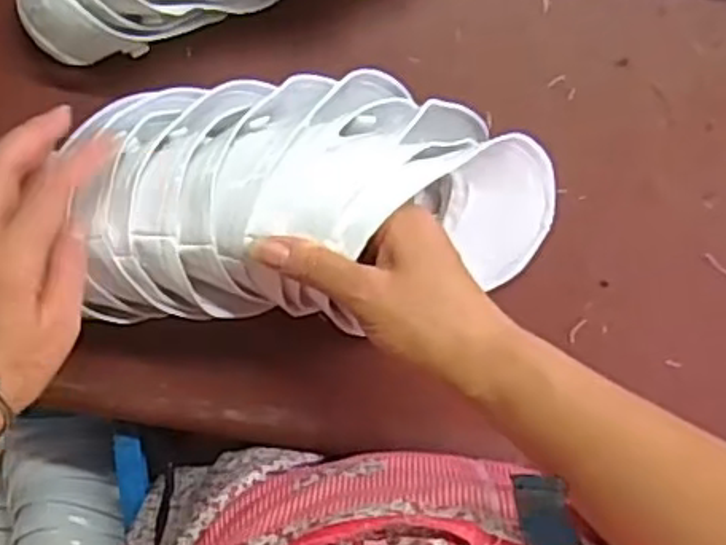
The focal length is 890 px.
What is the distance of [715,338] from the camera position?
62.0cm

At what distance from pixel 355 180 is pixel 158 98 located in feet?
0.442

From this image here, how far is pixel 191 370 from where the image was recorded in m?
0.605

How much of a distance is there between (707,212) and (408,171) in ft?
0.765

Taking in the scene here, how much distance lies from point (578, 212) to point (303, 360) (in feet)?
0.672

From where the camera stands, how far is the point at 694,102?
0.600m

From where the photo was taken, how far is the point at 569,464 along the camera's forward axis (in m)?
0.420

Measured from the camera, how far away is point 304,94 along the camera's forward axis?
49.6 cm

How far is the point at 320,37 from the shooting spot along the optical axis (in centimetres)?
57.4

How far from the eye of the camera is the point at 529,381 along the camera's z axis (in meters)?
0.424

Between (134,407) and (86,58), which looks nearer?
(86,58)

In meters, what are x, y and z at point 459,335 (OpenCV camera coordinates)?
(0.043, 0.029, 0.433)

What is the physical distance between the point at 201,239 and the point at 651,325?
0.310 m

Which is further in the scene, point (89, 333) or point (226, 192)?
point (89, 333)

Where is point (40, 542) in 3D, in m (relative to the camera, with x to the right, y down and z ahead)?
(-0.271, 0.227, 0.729)

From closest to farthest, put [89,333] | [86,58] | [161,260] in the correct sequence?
1. [161,260]
2. [86,58]
3. [89,333]

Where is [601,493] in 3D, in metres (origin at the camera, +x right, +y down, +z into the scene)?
(0.101, 0.095, 0.413)

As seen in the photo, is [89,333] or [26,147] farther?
[89,333]

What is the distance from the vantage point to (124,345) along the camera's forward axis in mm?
592

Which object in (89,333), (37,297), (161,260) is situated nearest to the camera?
(37,297)

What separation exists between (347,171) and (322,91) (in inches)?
2.20

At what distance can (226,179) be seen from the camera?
1.546 ft

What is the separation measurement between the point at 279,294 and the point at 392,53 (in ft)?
0.605
